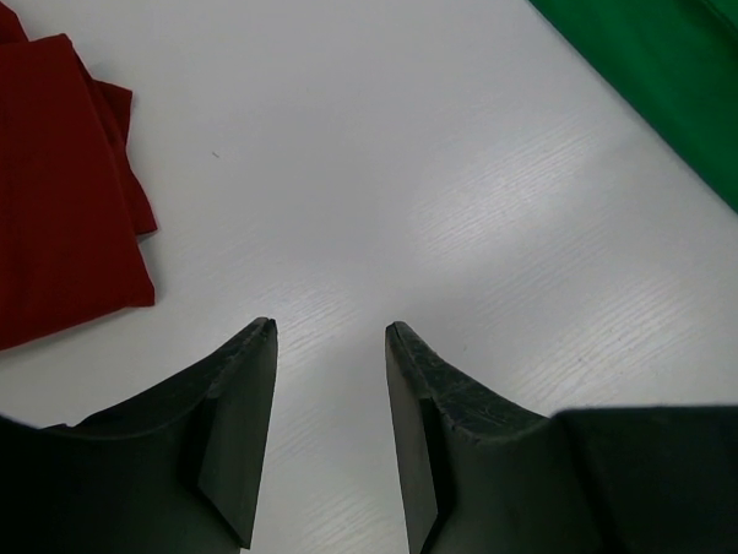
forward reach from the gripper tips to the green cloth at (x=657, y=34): 0.286 m
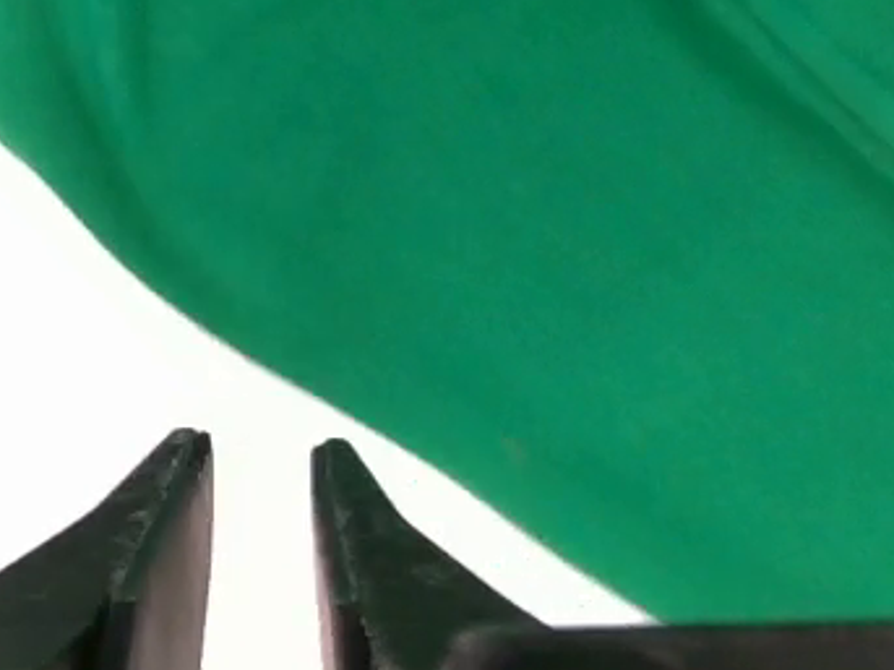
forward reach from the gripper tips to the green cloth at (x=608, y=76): 0.053 m
